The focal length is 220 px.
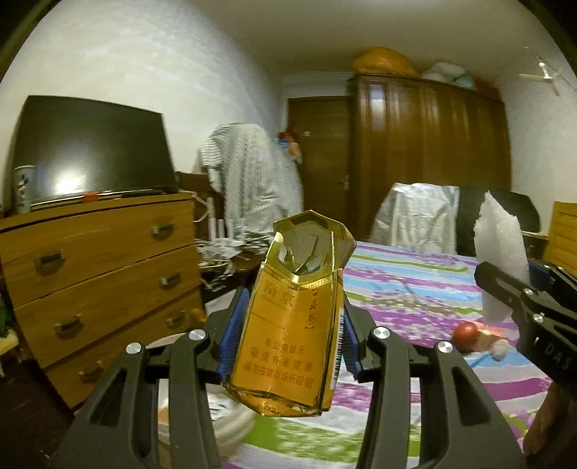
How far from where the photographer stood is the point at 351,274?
2.665 ft

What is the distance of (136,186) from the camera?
28.94 inches

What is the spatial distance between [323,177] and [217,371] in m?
2.66

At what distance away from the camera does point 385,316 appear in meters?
0.52

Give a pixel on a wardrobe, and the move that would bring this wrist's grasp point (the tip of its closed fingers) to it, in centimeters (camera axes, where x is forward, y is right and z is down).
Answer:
(429, 155), offset (160.4, 135.0, -85.4)

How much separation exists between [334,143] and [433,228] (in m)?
1.59

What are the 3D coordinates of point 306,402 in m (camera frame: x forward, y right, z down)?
(0.068, 0.006, 0.062)

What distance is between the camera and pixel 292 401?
2.73 inches

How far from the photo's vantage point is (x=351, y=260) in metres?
0.98

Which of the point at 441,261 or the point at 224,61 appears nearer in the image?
the point at 441,261

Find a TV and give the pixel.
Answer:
(90, 148)

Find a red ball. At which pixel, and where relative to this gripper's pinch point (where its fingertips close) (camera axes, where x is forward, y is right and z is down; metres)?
(465, 334), offset (0.207, 0.382, 0.170)

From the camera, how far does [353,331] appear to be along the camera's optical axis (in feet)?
0.27

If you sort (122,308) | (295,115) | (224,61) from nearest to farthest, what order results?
(122,308) → (224,61) → (295,115)

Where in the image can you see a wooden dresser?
[97, 274]

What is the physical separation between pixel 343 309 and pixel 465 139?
8.278 feet

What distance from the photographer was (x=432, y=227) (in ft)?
4.65

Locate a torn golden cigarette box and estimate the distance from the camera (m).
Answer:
(289,325), 0.093 m

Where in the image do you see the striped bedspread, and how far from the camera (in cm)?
(415,289), 68.0 cm

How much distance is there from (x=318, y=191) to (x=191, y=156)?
1685 millimetres

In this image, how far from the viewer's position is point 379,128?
184.0cm

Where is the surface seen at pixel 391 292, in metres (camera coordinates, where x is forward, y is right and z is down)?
(0.656, 0.329, 0.170)

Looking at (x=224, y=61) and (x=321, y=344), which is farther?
(x=224, y=61)
